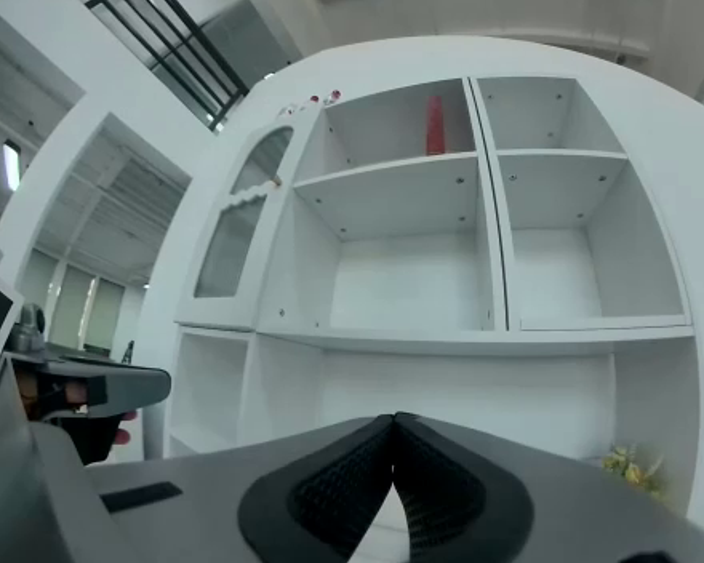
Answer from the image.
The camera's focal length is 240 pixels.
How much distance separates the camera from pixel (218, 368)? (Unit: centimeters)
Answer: Roughly 62.0cm
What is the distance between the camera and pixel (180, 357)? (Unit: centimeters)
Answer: Roughly 52.8cm
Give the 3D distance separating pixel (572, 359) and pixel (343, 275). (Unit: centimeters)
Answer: Roughly 60.6cm
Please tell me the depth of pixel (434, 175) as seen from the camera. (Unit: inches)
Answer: Roughly 16.9in
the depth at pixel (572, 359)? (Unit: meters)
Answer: Roughly 0.369m
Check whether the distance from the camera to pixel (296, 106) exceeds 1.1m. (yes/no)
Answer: No
